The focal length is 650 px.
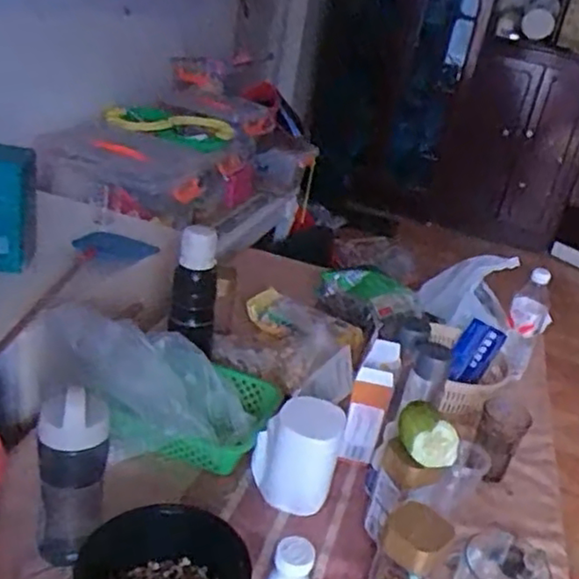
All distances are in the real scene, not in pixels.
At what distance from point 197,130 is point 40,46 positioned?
1.362 ft

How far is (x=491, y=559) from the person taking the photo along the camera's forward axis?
0.772 metres

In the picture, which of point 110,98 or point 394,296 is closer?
point 394,296

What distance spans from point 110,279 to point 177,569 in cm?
57.1

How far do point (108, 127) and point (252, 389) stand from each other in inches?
33.56

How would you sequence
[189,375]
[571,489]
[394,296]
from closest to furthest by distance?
[189,375], [394,296], [571,489]

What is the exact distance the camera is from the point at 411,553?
0.642 m

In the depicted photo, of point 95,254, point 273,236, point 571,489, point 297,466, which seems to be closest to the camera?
point 297,466

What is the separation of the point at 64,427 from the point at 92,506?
4.46 inches

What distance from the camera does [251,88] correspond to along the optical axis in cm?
192.2

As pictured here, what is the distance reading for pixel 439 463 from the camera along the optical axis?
0.740 meters

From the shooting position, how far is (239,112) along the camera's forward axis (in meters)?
1.863

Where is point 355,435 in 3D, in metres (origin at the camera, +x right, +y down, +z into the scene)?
(0.095, 0.209, 0.926)

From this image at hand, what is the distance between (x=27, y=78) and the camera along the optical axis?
1.362 m

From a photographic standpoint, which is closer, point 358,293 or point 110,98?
point 358,293

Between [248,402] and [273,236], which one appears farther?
[273,236]

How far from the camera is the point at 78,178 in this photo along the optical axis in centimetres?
141.6

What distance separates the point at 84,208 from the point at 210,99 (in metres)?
0.632

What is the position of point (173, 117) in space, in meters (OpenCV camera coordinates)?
(-0.289, -0.429, 1.684)

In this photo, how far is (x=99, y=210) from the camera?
4.573 ft

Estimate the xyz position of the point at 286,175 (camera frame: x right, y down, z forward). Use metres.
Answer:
(-0.007, -0.348, 2.028)

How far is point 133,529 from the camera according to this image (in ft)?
2.365

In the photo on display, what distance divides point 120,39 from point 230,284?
86.2 centimetres
